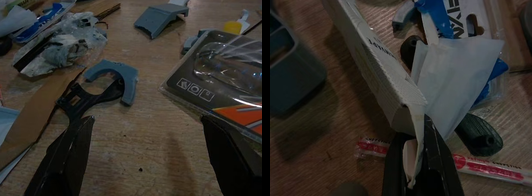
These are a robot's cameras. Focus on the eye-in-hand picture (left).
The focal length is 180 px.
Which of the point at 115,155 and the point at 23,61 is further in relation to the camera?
the point at 23,61

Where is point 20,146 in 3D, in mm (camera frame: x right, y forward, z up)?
(-84, 137, -37)

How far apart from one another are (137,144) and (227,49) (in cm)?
12.5

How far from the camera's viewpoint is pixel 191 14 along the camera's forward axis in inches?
10.04

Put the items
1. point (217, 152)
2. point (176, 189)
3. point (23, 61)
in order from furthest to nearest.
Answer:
point (23, 61) → point (176, 189) → point (217, 152)

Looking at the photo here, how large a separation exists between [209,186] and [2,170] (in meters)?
0.144

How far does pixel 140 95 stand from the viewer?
16.5cm

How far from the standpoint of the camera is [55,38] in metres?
0.194

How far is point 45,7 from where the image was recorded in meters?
0.313

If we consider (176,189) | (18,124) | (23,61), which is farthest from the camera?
(23,61)

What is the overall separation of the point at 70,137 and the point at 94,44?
0.532ft

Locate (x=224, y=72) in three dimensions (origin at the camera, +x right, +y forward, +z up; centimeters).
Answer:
(8.3, 15.6, 2.3)

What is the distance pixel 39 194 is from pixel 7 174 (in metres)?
0.096

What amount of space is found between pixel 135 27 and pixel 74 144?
8.28 inches

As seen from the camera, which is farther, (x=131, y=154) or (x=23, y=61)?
(x=23, y=61)

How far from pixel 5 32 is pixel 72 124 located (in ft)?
0.726

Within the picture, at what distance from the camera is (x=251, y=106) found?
0.448ft

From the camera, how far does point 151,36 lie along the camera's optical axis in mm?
229

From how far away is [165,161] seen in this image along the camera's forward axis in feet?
0.405

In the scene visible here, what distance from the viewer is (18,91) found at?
7.22 inches

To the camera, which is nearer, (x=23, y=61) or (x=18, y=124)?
(x=18, y=124)

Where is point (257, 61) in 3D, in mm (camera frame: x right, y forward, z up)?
(113, 156, 33)

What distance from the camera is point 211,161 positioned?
0.091 meters
